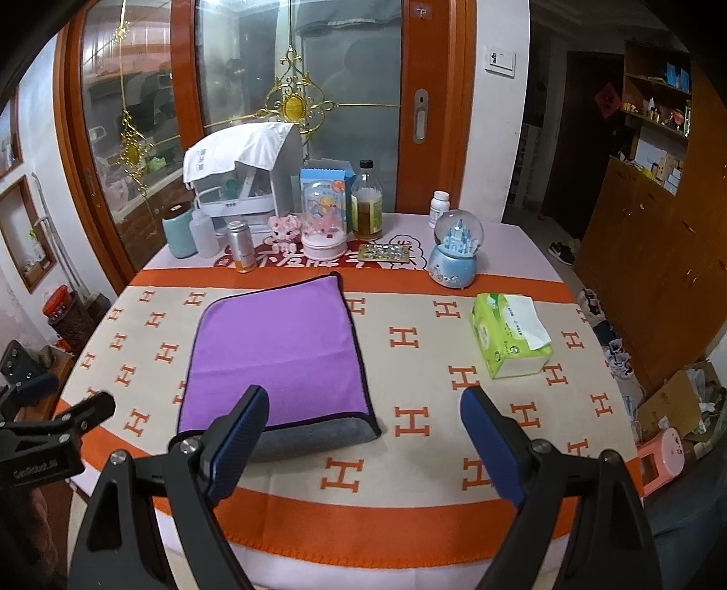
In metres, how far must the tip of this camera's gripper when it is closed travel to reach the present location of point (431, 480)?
0.251

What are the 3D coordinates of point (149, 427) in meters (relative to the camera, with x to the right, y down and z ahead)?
(-0.344, 0.184, 0.317)

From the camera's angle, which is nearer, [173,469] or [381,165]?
[173,469]

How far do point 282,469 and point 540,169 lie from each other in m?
3.859

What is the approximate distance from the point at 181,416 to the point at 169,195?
0.958m

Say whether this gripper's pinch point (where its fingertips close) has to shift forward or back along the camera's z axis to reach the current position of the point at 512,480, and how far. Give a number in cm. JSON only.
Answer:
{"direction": "back", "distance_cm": 5.9}

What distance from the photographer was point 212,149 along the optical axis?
1.795 feet

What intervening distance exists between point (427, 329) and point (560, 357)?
263mm

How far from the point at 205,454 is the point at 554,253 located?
2.685 metres

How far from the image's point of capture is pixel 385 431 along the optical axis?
1.130ft

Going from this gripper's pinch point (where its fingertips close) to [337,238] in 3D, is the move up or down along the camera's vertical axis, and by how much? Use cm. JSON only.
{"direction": "up", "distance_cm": 20.2}

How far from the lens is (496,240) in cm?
70.6

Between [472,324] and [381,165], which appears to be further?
[381,165]

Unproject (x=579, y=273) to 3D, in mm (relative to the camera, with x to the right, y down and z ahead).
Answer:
(1826, -326, 1830)

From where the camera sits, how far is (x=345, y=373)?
405 millimetres

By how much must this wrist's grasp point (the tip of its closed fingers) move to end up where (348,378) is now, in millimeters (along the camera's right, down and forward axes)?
(-25, 60, 270)

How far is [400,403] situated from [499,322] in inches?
7.65

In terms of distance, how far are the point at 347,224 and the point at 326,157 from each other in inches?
10.02

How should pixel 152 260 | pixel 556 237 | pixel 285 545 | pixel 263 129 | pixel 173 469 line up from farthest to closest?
pixel 556 237 → pixel 152 260 → pixel 263 129 → pixel 285 545 → pixel 173 469

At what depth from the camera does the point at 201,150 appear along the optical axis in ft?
1.806

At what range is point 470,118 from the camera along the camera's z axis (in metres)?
0.586

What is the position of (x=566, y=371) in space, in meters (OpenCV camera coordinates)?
(0.363, 0.106, 0.396)

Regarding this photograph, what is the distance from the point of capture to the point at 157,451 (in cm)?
29.2

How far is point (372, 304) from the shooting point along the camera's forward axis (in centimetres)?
51.7

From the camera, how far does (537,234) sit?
2.369m

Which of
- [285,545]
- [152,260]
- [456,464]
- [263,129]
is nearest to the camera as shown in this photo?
[285,545]

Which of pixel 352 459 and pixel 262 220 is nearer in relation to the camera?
pixel 352 459
